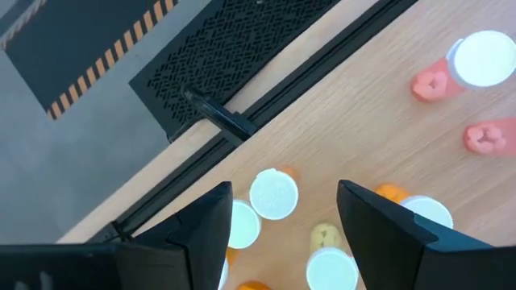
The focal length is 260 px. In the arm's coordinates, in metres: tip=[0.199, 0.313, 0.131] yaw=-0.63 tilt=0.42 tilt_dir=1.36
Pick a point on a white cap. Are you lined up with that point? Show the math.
White cap: pixel (272, 192)
Going straight down, the gripper lands at: (290, 184)
Gap right in the picture ≈ -0.010 m
Gap up in the picture ≈ -0.005 m
Picture right, in the arm's axes = (cos(yaw), sin(yaw)) = (cos(-0.63), sin(-0.63)) = (0.808, -0.589)
Picture up, in the arm's axes = (-sin(yaw), cos(yaw)) = (0.589, 0.808)
Move = gap right * picture right + gap up * picture up = -0.010 * (0.808, -0.589) + (-0.005) * (0.589, 0.808) = (-0.011, 0.002) m
Target = tip + move = (0.199, 0.313) + (-0.011, 0.002) = (0.188, 0.315) m
Length of the move = sqrt((-0.011)^2 + 0.002^2) = 0.011 m
Lined up (within 0.02 m)? 0.011 < 0.02, so yes
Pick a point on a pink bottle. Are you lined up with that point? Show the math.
Pink bottle: pixel (477, 64)
Going straight down, the gripper lands at: (290, 184)
Gap right in the picture ≈ 0.089 m
Gap up in the picture ≈ 0.058 m
Picture right, in the arm's axes = (cos(yaw), sin(yaw)) = (cos(-0.63), sin(-0.63)) = (0.808, -0.589)
Picture up, in the arm's axes = (-sin(yaw), cos(yaw)) = (0.589, 0.808)
Move = gap right * picture right + gap up * picture up = 0.089 * (0.808, -0.589) + 0.058 * (0.589, 0.808) = (0.106, -0.006) m
Target = tip + move = (0.199, 0.313) + (0.106, -0.006) = (0.305, 0.307) m
Length of the move = sqrt(0.106^2 + (-0.006)^2) = 0.106 m
Lined up (within 0.02 m)? 0.106 >= 0.02, so no
